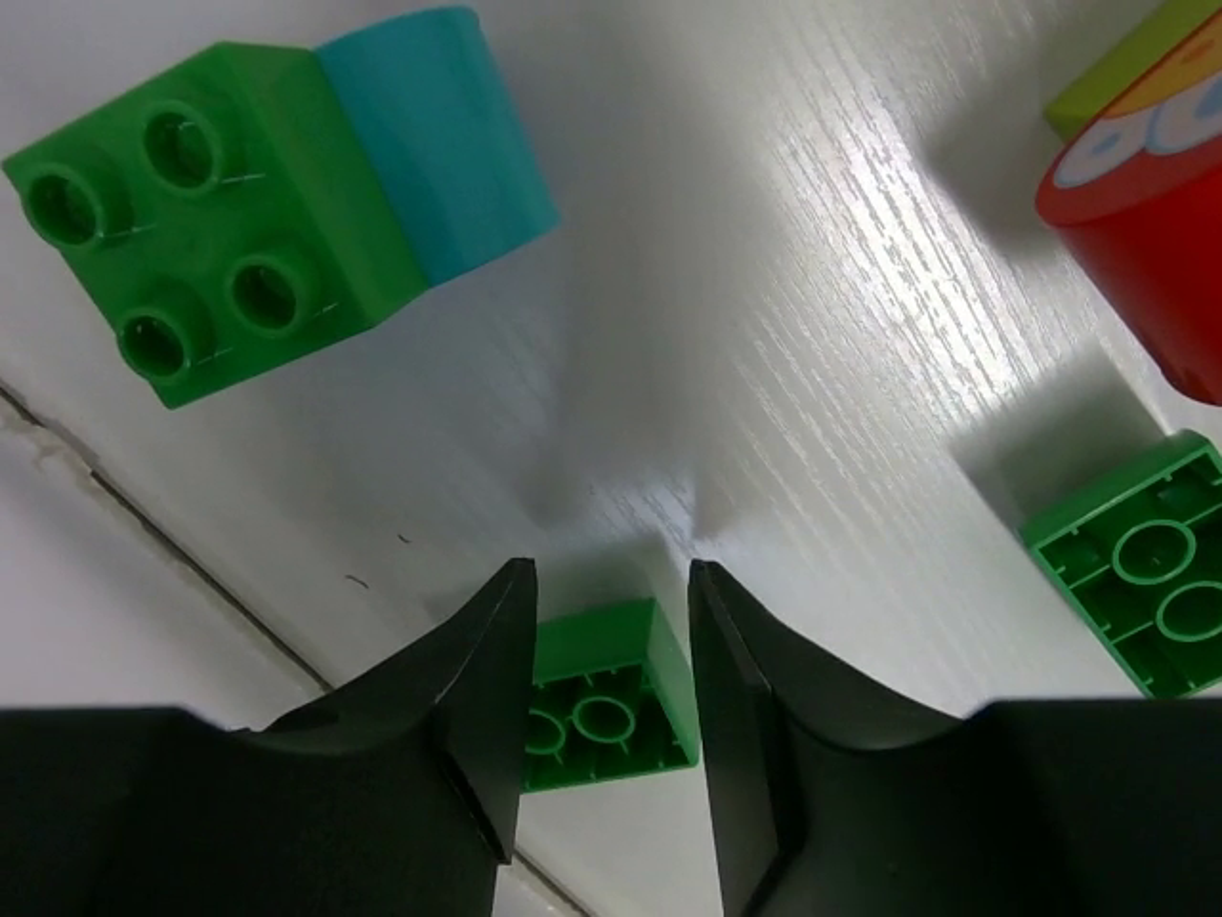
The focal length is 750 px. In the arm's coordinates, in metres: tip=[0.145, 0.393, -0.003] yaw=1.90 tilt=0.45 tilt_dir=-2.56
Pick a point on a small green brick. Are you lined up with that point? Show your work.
Small green brick: at (604, 711)
Where the gripper would land: (618, 544)
Error right in the picture: about -0.002 m
Error up in the picture: about -0.030 m
Picture right, in the arm's axes = (cos(yaw), sin(yaw)) = (cos(1.90), sin(1.90)) = (-0.323, 0.946)
Picture up, in the arm's axes = (-sin(yaw), cos(yaw)) = (-0.946, -0.323)
Move = error right * picture right + error up * picture up = -0.002 * (-0.323, 0.946) + (-0.030) * (-0.946, -0.323) = (0.029, 0.008) m
New position = tip + move = (0.145, 0.393) + (0.029, 0.008) = (0.174, 0.401) m
Length of the move = sqrt(0.029^2 + 0.008^2) = 0.030 m
Lined up (within 0.02 m)? 0.030 >= 0.02, so no
